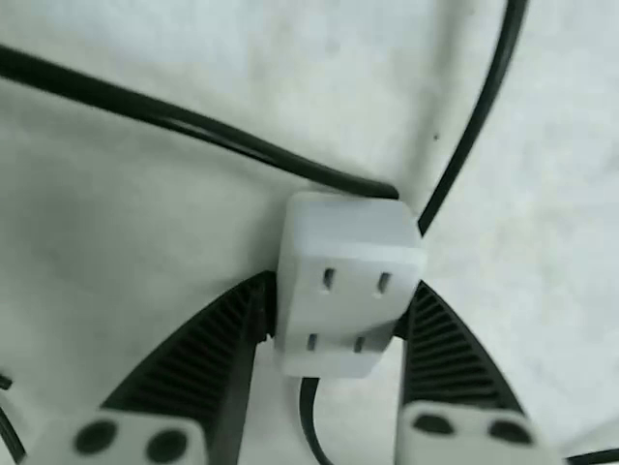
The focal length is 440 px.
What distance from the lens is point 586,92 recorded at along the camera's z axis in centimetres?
9.8

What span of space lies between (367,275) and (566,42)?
65mm

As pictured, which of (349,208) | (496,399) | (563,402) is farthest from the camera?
(563,402)

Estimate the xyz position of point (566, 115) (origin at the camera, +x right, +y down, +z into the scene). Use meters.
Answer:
(0.060, -0.025, 0.101)

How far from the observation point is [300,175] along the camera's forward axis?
4.11 inches

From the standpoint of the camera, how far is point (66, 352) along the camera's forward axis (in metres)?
0.15

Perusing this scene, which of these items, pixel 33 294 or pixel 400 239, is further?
pixel 33 294

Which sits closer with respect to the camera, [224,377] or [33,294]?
[224,377]

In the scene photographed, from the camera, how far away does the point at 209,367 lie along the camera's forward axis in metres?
0.09

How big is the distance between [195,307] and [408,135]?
8.3cm

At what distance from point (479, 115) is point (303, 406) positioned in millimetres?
108

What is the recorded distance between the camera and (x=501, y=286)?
0.13 m

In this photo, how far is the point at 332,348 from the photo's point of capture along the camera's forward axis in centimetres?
11.8

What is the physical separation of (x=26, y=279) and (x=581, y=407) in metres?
0.19

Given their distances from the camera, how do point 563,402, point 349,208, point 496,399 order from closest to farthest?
1. point 496,399
2. point 349,208
3. point 563,402

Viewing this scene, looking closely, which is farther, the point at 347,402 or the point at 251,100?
the point at 347,402

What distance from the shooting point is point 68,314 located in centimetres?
14.2

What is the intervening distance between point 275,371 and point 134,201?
0.07 meters

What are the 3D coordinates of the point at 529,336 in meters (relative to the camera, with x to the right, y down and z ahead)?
(0.070, 0.034, 0.138)

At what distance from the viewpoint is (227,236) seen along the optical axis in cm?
12.5

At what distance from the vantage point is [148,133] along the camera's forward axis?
109 mm

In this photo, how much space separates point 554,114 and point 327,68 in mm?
53

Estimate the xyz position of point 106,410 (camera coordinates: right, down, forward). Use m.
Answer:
(-0.035, 0.033, 0.078)
